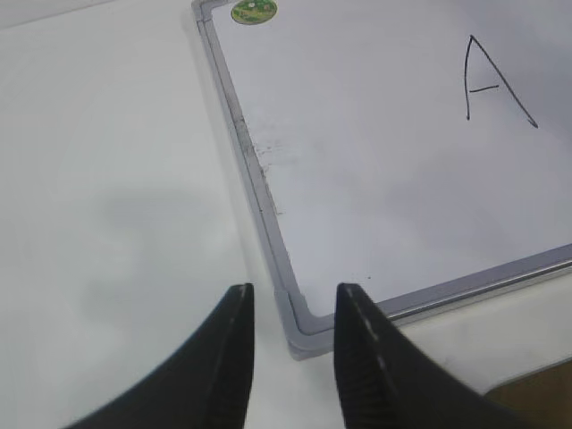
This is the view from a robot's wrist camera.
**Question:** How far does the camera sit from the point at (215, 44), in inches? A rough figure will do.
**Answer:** about 20 in

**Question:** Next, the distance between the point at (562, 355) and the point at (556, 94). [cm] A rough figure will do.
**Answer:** about 24 cm

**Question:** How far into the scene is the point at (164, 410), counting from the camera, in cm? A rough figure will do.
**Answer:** about 6 cm

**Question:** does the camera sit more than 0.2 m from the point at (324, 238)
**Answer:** yes

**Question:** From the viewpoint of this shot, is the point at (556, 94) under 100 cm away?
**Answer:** yes

